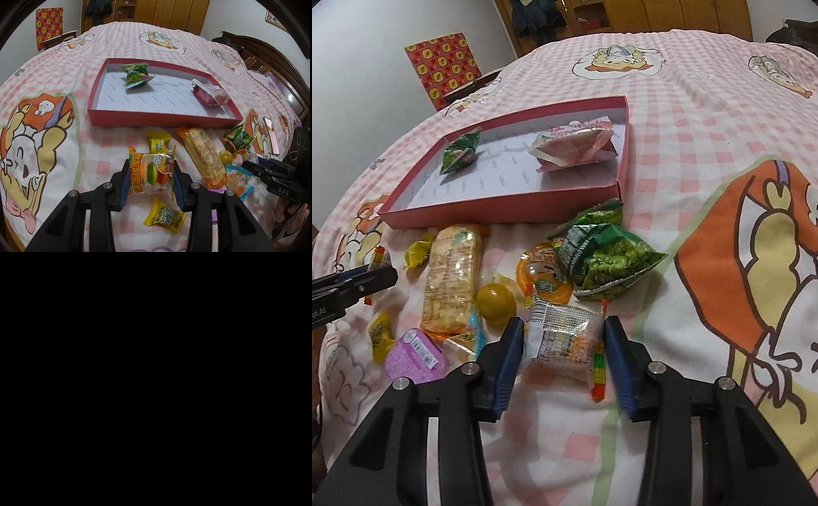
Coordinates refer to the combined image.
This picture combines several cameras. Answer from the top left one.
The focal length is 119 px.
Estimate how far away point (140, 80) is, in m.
0.20
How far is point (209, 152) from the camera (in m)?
0.15
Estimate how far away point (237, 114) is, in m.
0.21
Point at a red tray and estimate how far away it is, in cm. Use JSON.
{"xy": [164, 117], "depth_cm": 15.1}
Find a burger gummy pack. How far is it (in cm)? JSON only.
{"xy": [152, 171], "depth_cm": 10.0}
